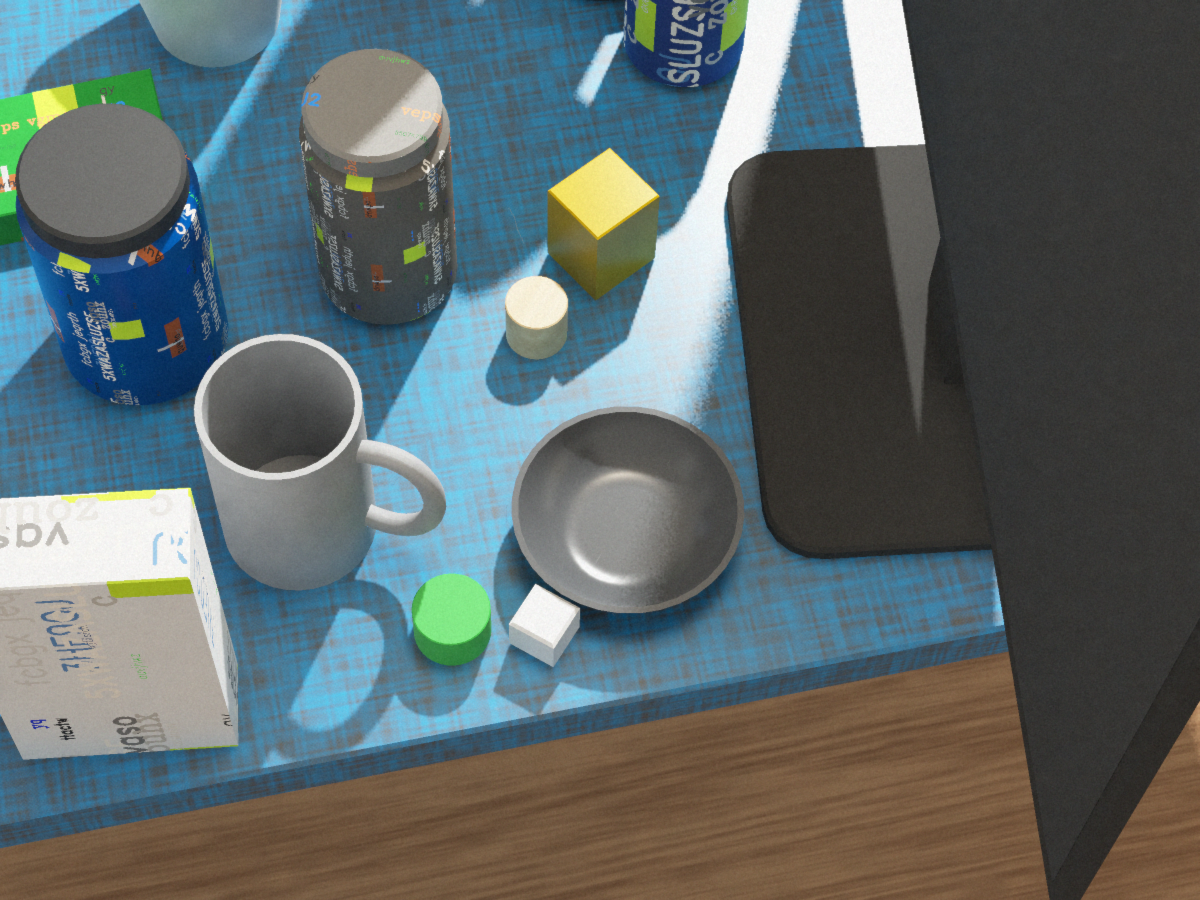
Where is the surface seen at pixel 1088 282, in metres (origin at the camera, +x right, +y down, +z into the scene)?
(0.165, -0.057, 0.837)

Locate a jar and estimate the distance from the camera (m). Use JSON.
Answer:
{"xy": [122, 252], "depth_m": 1.037}

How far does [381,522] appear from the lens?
108.9 centimetres

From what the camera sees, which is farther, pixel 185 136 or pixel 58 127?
pixel 185 136

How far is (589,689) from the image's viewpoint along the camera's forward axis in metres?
1.085

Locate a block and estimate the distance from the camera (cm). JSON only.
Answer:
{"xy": [602, 223], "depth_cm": 113.7}

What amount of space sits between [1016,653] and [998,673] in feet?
2.552

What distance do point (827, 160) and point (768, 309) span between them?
0.301 ft

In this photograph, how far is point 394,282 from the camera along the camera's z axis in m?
1.133

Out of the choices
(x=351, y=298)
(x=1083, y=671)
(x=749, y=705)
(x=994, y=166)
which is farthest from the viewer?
(x=749, y=705)

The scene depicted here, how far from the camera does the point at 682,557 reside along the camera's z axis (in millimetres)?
1111

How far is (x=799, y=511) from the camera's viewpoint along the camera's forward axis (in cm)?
111.7

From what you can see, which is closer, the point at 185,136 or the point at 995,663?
the point at 185,136

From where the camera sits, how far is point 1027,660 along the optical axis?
0.962 m

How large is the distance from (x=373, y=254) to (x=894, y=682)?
2.444 ft

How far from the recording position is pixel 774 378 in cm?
115.0

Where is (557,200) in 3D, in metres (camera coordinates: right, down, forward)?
(-0.020, -0.115, 1.143)

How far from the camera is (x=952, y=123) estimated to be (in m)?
1.050

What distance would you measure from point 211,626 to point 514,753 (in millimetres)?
743
